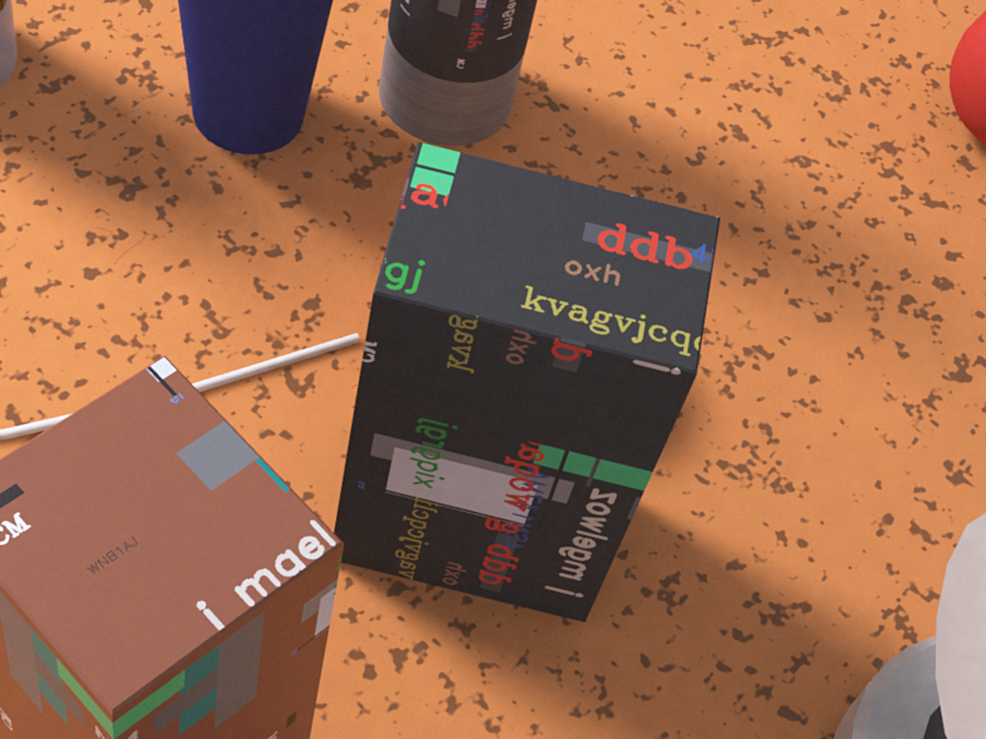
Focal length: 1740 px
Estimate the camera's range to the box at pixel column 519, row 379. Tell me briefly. I'd say 20.7 in.
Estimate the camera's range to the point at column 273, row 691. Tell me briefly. I'd say 18.5 in.
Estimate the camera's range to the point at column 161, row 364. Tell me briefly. I'd say 17.6 in.
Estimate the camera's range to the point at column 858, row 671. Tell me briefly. I'd say 25.5 in.
